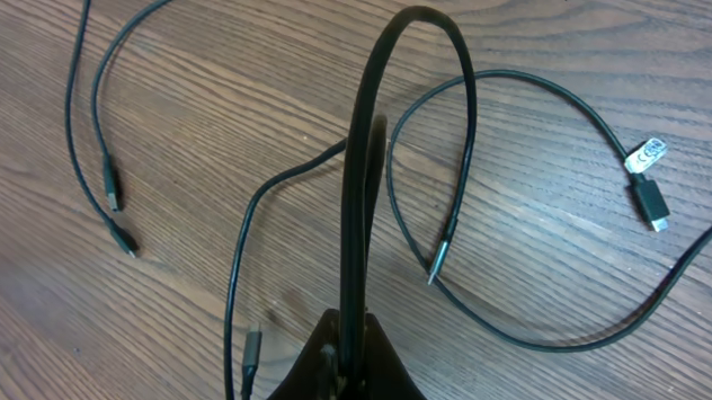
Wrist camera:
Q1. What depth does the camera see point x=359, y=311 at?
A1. 7.6 centimetres.

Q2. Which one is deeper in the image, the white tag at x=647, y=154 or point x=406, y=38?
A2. Point x=406, y=38.

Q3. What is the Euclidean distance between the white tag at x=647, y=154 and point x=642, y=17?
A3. 8.2 centimetres.

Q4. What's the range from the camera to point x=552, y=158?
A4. 21.7 centimetres.

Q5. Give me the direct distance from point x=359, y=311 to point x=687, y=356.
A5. 21.9 centimetres.

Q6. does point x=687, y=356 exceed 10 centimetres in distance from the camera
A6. Yes.

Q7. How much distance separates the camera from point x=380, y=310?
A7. 24.1 centimetres.

